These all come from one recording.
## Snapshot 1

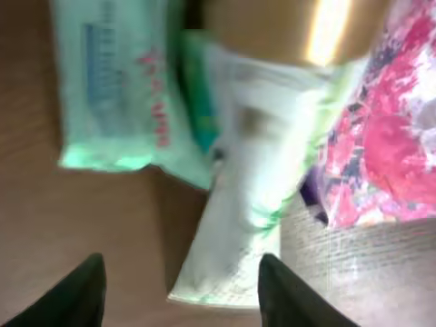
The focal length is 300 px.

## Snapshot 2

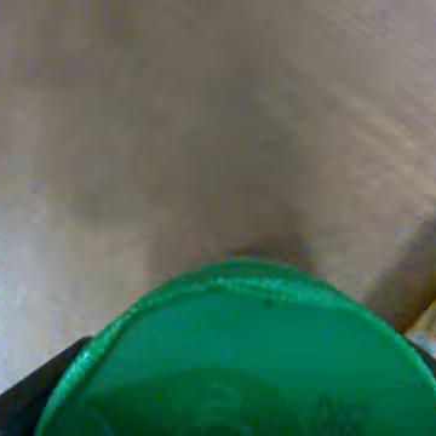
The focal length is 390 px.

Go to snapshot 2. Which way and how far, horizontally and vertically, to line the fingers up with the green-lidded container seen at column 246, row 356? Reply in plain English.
2 millimeters to the right and 26 millimeters up to line up with the green-lidded container seen at column 246, row 356.
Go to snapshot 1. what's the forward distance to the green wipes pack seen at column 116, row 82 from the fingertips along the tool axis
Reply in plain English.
Around 50 millimeters to go.
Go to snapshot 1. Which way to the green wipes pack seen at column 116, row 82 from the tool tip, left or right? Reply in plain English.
Should be left.
